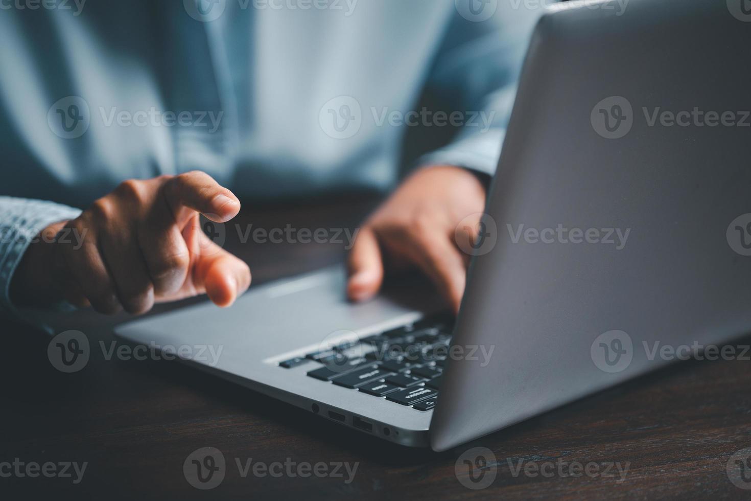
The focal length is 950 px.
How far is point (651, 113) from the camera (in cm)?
51.1
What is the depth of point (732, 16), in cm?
52.5
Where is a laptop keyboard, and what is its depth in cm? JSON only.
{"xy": [388, 363], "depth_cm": 61.7}
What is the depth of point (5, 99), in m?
0.905
